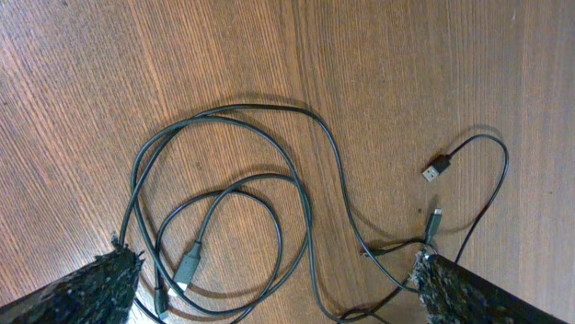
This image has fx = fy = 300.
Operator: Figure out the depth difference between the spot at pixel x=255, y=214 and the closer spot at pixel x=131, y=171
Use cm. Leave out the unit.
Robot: 4.4
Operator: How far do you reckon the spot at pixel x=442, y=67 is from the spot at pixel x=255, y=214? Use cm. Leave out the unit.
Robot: 23.0
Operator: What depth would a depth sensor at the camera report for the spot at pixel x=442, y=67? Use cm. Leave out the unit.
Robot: 29.4
